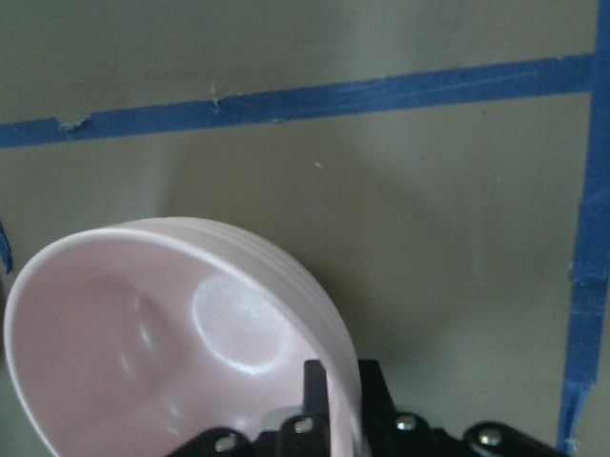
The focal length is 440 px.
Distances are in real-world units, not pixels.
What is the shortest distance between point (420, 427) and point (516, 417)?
2.80 inches

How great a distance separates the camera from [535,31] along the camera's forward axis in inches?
4.68

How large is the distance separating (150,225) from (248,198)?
0.128ft

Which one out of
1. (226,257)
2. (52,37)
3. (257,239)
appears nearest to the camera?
(226,257)

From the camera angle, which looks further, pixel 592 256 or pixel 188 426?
pixel 188 426

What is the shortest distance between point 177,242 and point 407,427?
78 millimetres

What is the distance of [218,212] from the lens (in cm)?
16.8

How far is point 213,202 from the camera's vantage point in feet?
0.548

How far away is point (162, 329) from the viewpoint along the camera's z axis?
178 mm

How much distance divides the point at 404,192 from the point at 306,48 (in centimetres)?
5.5

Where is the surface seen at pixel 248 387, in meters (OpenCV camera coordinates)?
(-0.024, 0.065, 0.182)

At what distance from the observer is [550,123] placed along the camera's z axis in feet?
0.411

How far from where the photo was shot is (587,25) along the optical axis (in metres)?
0.115

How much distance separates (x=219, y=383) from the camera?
0.600ft

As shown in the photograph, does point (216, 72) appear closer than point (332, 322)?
No

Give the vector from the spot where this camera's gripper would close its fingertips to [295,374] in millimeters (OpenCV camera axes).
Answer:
(-16, 0, 17)

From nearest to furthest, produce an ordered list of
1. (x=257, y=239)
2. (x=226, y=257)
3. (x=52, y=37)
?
(x=226, y=257), (x=257, y=239), (x=52, y=37)

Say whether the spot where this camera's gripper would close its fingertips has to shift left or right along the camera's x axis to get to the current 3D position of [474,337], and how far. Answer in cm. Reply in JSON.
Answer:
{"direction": "right", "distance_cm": 4.7}

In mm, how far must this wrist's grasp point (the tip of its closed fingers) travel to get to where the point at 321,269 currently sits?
44

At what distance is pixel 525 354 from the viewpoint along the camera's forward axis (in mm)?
152

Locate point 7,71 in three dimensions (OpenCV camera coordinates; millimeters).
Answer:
(-119, -63, 175)

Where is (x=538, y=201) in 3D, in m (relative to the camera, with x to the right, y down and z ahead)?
(0.070, -0.009, 0.133)

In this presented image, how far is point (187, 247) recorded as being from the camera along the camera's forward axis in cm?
12.3

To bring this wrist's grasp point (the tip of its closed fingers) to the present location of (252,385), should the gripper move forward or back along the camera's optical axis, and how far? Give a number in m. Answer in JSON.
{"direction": "forward", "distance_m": 0.021}

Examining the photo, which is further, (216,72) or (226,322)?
(226,322)

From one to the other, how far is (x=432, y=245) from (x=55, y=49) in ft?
0.508

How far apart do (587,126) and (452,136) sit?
36 mm
